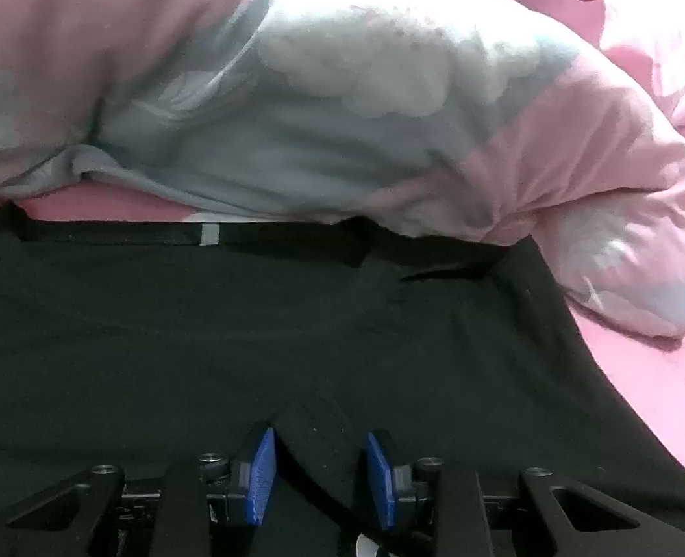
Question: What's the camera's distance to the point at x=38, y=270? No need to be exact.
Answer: 18 cm.

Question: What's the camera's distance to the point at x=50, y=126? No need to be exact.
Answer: 21 cm.

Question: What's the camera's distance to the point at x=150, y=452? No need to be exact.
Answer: 13 cm.

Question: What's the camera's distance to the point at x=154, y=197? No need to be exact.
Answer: 26 cm.

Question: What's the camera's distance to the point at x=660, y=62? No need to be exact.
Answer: 31 cm.

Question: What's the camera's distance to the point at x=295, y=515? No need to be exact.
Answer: 13 cm.

